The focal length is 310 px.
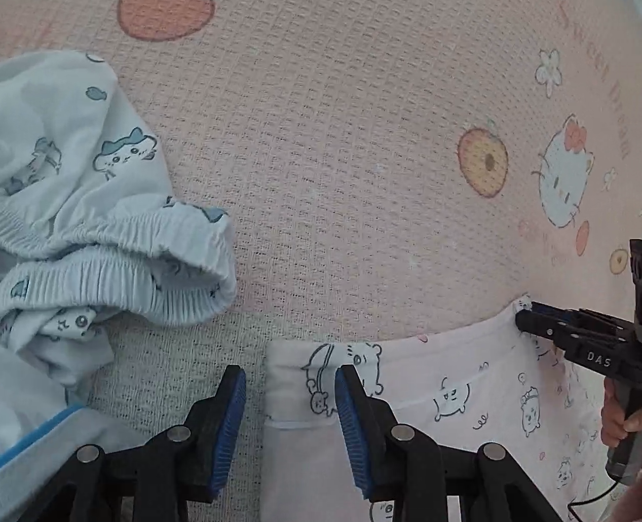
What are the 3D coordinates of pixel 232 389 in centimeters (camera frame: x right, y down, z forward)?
(-2.8, 4.0, 9.0)

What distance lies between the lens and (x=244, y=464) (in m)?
0.111

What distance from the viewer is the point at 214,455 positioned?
61mm

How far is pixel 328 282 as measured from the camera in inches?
5.42

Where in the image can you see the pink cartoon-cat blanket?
(346, 135)

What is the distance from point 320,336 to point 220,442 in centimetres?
7.1

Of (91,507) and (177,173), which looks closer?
(91,507)

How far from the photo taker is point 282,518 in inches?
4.01

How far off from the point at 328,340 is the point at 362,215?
61mm

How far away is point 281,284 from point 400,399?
84 mm

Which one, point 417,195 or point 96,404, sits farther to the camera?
point 417,195

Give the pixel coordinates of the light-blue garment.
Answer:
(16,241)

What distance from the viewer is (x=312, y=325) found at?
13.1 centimetres

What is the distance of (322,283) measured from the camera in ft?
0.448

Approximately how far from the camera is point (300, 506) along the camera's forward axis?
0.106 meters

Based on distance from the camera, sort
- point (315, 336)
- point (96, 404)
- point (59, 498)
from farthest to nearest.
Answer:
point (315, 336), point (96, 404), point (59, 498)

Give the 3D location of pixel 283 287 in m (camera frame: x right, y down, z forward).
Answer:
(-0.016, 0.011, 0.130)

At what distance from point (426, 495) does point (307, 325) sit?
89 millimetres

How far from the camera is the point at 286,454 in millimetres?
111
